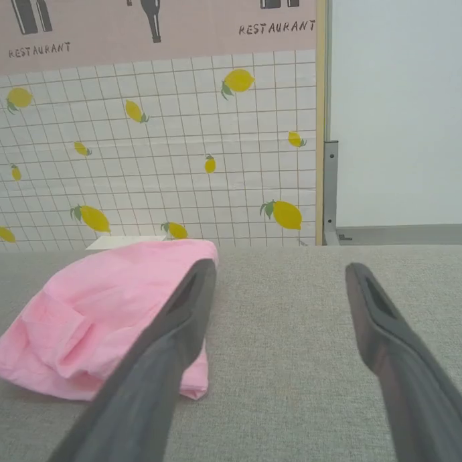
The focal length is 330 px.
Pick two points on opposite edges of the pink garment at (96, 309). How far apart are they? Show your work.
Actual span ≈ 15.4 cm
Opposite edges: (25, 387), (159, 242)
Apparent span = √((159 − 25)² + (387 − 242)²) = 197 px
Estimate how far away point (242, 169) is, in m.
0.886
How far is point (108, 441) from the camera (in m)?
0.055
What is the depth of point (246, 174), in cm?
89.0
